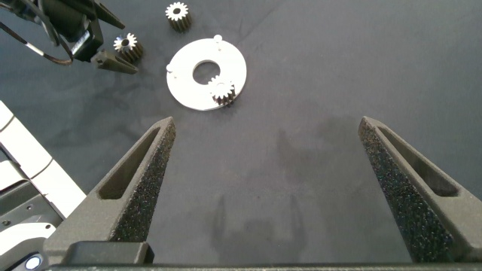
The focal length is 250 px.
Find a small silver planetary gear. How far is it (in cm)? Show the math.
Position in the image: (178, 15)
Edge pixels: (169, 21), (188, 12)
Size in the image = sqrt((188 - 169)^2 + (21 - 12)^2) = 21 px
Actual size ≈ 3.9 cm
Distance from the camera = focal length * actual size / size in the image = 250 * 3.9 / 21 = 46.4 cm
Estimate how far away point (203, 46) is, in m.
0.435
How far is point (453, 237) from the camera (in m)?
0.067
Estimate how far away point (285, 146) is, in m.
0.380
